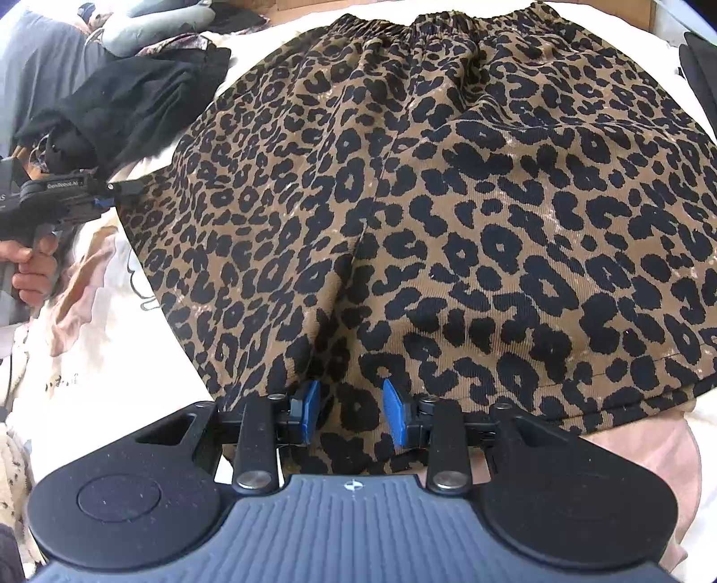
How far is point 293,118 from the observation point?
0.891ft

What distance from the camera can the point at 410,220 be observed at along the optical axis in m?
0.19

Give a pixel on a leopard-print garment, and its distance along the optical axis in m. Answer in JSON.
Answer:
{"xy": [448, 202], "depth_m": 0.188}

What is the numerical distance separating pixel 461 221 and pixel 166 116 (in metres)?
0.41

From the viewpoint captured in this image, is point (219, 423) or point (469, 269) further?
point (469, 269)

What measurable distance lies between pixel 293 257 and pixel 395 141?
11.0cm

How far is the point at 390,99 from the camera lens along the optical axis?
0.23m

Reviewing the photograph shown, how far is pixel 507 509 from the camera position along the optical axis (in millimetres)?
47

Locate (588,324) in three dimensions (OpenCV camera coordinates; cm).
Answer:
(11.8, 1.0, 14.1)

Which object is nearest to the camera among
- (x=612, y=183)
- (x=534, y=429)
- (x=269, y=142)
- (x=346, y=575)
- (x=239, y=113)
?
(x=346, y=575)

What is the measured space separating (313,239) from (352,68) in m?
0.20

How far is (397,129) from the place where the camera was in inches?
8.87

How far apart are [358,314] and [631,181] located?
0.654 ft

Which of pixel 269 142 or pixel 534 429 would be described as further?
pixel 269 142

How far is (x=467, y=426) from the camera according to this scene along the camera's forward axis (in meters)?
0.08

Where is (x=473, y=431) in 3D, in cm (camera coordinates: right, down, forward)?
(3.2, 3.4, 8.3)

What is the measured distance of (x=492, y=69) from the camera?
0.21 metres

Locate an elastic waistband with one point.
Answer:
(448,17)

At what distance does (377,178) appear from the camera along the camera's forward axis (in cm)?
21.3
